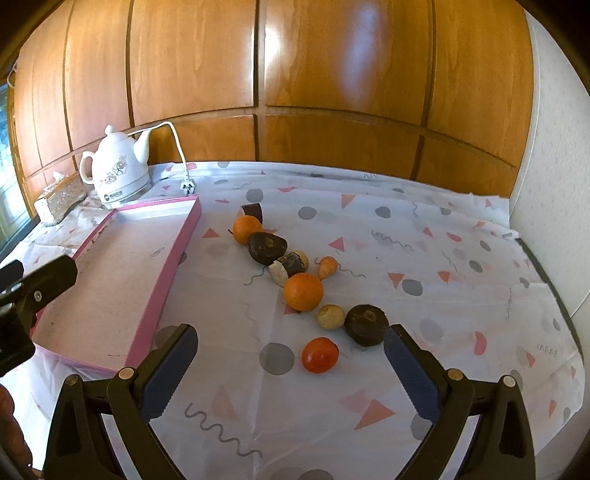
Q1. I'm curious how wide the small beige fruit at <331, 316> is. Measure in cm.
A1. My estimate is 2.6 cm.

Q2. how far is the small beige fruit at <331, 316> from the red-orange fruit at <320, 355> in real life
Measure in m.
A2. About 0.042 m, straight-line.

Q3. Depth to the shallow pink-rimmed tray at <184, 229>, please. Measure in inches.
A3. Somewhere near 11.1 in.

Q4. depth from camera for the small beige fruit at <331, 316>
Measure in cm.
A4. 19.8 cm, roughly.

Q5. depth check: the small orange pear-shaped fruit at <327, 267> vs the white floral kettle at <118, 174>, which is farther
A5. The white floral kettle is the more distant one.

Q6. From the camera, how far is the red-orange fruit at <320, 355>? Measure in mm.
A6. Maybe 165 mm.

